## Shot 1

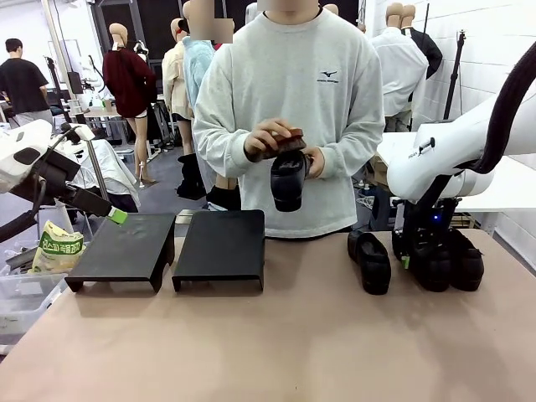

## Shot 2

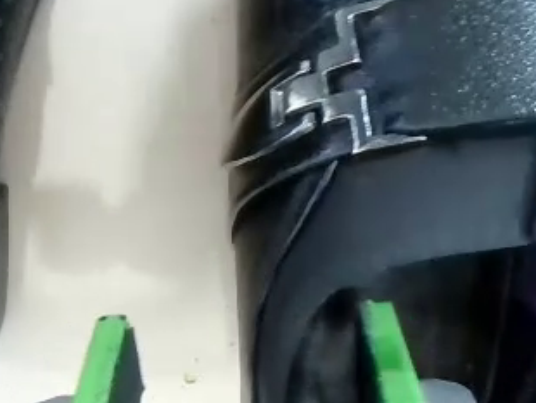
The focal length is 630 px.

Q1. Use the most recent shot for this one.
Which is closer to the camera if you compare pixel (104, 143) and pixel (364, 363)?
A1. Pixel (364, 363)

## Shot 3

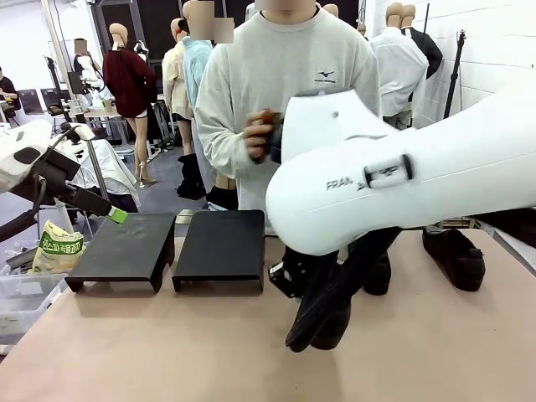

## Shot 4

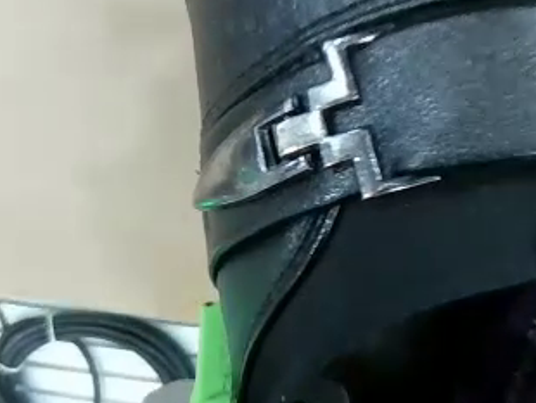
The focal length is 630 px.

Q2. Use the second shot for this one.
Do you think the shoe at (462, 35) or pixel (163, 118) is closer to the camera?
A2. The shoe at (462, 35)

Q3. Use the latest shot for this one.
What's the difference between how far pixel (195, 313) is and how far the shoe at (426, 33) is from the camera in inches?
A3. 9.3 in

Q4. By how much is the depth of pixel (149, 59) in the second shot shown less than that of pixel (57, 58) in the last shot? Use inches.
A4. 4.2 in

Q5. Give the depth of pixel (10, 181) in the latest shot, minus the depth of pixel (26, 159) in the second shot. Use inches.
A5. 4.6 in

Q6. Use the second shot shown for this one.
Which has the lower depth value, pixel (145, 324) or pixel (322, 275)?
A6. Pixel (322, 275)

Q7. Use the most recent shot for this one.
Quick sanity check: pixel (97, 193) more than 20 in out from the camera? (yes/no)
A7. No

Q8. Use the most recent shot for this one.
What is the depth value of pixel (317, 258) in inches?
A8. 3.4 in

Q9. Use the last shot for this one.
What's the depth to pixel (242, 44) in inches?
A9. 3.9 in

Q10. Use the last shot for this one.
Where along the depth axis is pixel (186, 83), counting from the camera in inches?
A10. 10.9 in

